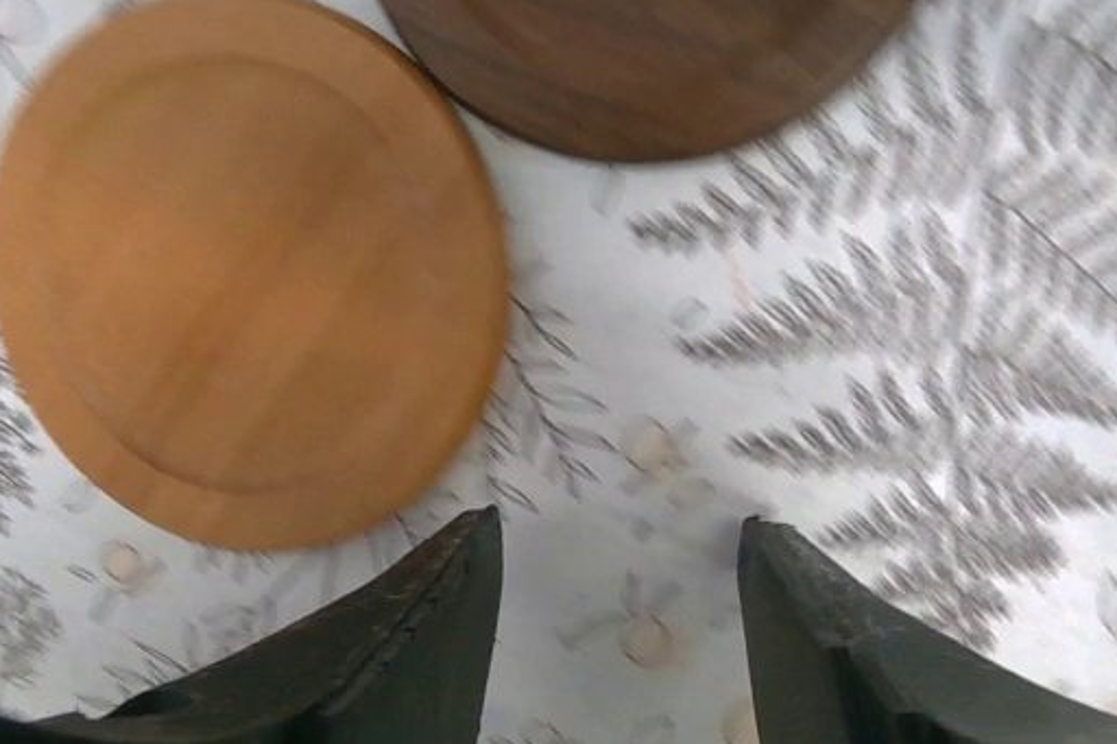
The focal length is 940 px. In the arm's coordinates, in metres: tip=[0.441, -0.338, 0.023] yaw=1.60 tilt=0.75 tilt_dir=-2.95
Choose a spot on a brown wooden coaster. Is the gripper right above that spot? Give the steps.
Brown wooden coaster: at (243, 236)
Going straight down, the gripper lands at: (623, 533)
Gap right in the image: about -0.061 m
Gap up in the image: about 0.048 m
Image right, in the arm's axes = (cos(yaw), sin(yaw)) = (cos(1.60), sin(1.60)) = (-0.029, 1.000)
Image up, in the arm's axes = (-sin(yaw), cos(yaw)) = (-1.000, -0.029)
Move = gap right * image right + gap up * image up = -0.061 * (-0.029, 1.000) + 0.048 * (-1.000, -0.029) = (-0.046, -0.062) m
Target = tip + move = (0.441, -0.338) + (-0.046, -0.062) = (0.395, -0.400) m
Length of the move = sqrt((-0.046)^2 + (-0.062)^2) = 0.077 m
Lined up (within 0.02 m)? 0.077 >= 0.02, so no
